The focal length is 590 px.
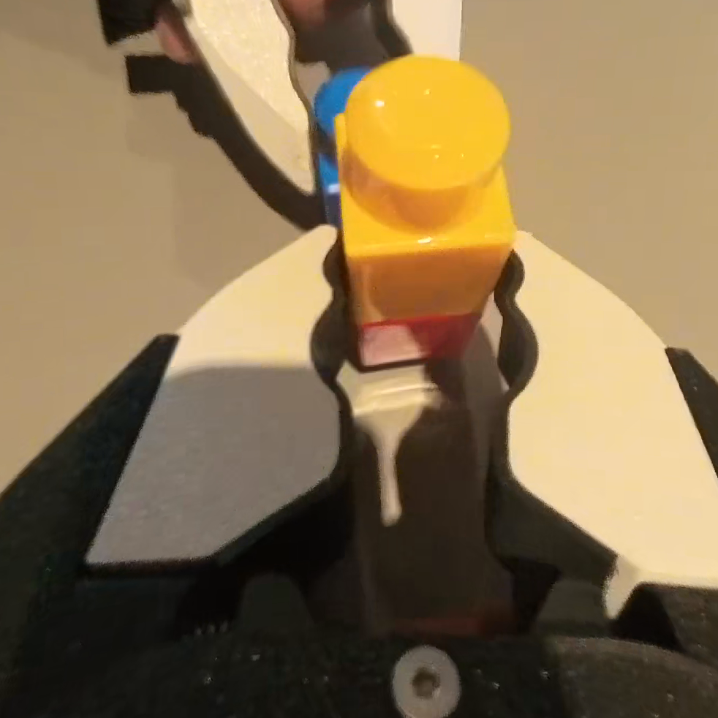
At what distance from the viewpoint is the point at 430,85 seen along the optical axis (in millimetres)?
87

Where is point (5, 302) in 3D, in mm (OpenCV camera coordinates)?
(-113, -22, 204)

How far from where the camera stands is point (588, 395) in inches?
3.15

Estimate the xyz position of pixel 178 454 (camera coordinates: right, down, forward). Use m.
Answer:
(-0.021, 0.010, 0.078)

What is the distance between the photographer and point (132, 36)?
0.241m

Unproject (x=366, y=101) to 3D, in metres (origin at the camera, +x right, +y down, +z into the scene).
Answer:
(0.002, -0.041, 0.087)

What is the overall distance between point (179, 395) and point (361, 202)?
0.141ft

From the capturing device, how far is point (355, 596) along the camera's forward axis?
17.2 centimetres

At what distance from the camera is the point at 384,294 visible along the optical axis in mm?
118

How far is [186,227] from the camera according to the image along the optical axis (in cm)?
21.0

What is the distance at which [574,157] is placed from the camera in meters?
0.213

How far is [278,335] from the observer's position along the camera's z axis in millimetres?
94

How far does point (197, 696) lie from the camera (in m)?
0.054
